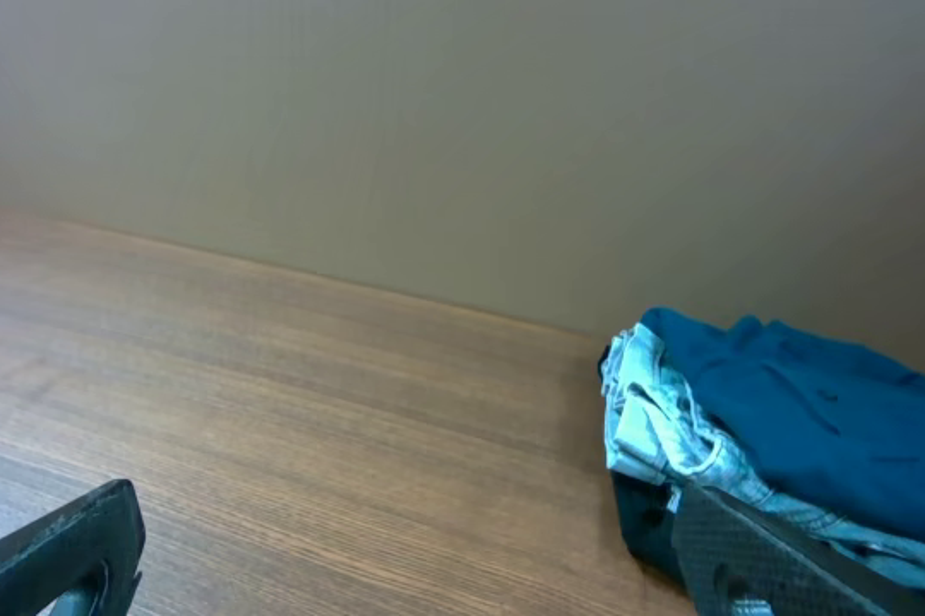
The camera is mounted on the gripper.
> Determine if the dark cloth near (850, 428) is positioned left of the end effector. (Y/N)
N
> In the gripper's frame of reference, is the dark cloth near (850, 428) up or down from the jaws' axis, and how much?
13.4 centimeters down
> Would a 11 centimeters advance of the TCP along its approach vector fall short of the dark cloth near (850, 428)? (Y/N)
Y
